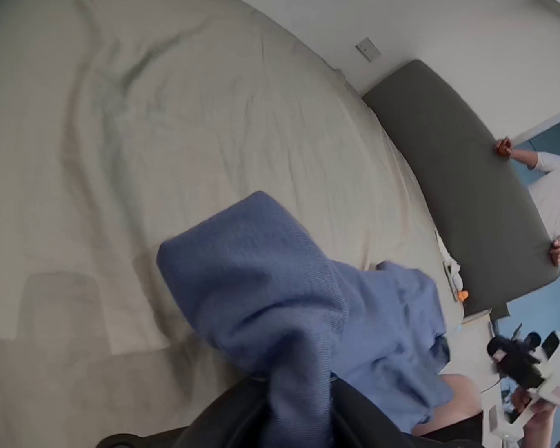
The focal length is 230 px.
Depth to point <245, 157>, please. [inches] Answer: about 9.0in
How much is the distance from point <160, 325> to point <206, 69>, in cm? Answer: about 31.2cm
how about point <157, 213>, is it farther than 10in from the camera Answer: no
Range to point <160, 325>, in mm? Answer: about 112mm
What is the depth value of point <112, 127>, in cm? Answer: about 14.3cm
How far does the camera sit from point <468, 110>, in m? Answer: about 0.854m
